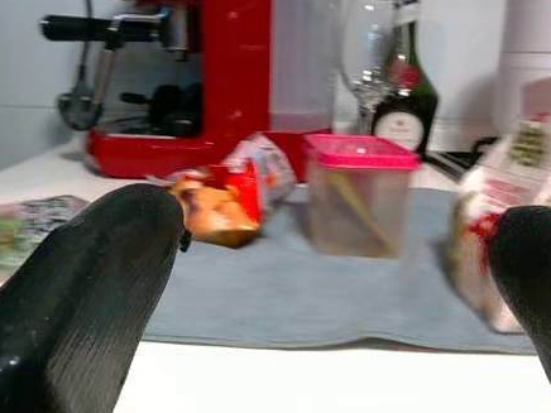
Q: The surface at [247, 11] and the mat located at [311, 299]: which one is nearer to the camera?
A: The mat located at [311, 299]
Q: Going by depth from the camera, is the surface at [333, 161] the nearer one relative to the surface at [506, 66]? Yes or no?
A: Yes
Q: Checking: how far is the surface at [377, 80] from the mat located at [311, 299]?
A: 39.1 centimetres
